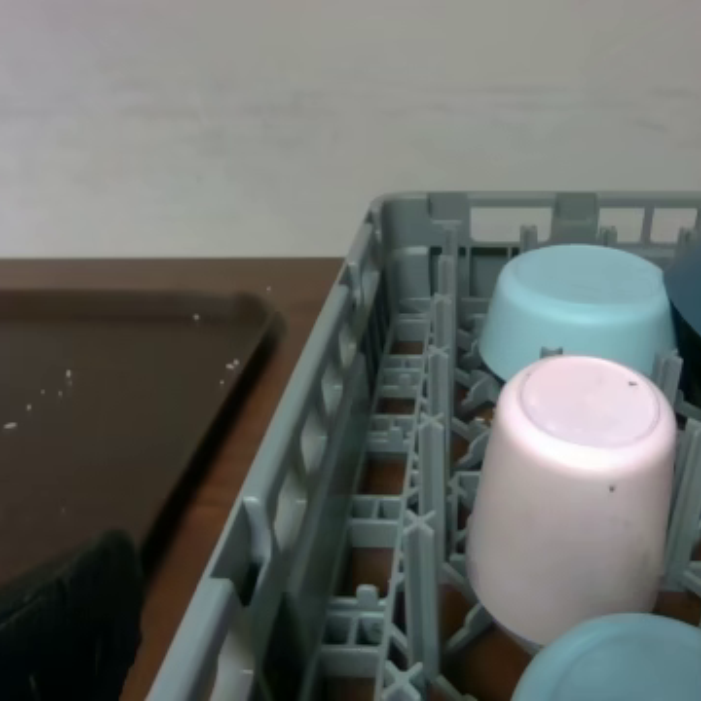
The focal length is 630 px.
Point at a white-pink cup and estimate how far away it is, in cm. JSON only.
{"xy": [573, 493], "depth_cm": 18.5}
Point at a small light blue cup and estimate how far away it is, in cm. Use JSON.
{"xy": [577, 304], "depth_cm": 32.2}
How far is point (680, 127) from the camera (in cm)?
54.9
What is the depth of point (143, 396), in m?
0.42
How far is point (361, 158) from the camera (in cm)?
57.1
